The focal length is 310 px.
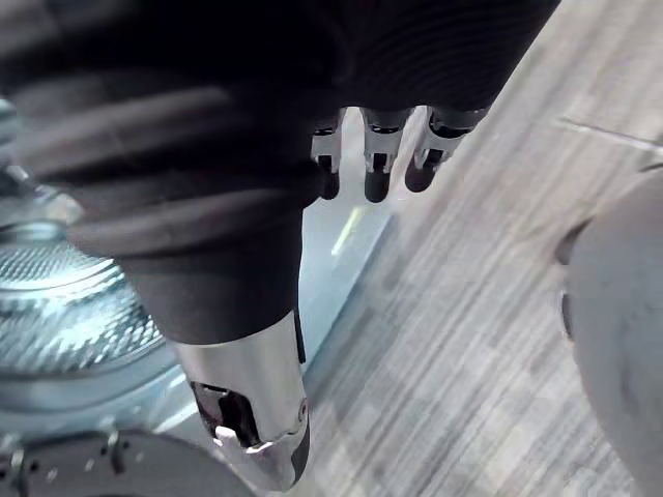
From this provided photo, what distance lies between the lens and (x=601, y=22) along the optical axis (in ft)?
1.706

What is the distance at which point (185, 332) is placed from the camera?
7.0 cm

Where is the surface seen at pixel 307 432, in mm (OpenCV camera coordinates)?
(-5, 53, 95)

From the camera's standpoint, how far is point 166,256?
0.195ft

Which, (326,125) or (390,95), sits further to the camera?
(326,125)

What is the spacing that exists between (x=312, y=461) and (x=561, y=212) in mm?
651

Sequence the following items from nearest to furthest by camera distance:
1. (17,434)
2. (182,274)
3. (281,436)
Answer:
(182,274)
(281,436)
(17,434)

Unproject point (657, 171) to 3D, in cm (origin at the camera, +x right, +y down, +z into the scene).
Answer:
(49.7, -12.9, 45.1)

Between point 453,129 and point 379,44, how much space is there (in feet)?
0.226

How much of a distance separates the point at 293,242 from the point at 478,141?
638mm

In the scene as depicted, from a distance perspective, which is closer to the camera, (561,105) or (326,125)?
(326,125)

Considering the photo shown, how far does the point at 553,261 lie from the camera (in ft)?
1.633

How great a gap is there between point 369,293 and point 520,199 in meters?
0.316

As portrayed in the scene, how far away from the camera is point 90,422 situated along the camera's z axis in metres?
0.379

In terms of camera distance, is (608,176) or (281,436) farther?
(608,176)

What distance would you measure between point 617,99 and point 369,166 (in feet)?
1.943

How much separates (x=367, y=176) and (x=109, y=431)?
1.481 feet

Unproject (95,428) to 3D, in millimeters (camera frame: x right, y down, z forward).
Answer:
(-280, 210, 383)

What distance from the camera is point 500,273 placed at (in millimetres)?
530

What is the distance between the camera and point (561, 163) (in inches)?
20.36

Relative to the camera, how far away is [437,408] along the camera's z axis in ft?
1.754

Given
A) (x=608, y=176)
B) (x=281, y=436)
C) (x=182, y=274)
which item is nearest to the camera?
(x=182, y=274)

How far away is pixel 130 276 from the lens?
0.066 m
